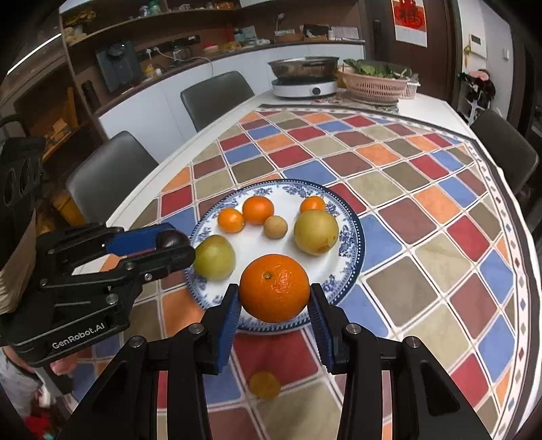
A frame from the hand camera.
gripper aperture needed for the orange near column 273, row 284? Use mm. No need to be exact.

37 mm.

Checking: how far is the blue-and-white plate from my camera right now? Use mm. No need to be exact.

206 mm.

Find the distance between the orange near column 273, row 284 and the camera. Use mm. No need to be exact.

102 mm.

